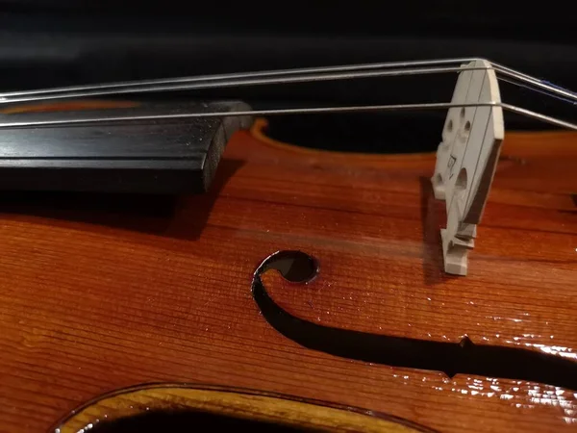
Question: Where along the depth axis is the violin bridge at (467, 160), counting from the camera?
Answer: around 148 millimetres

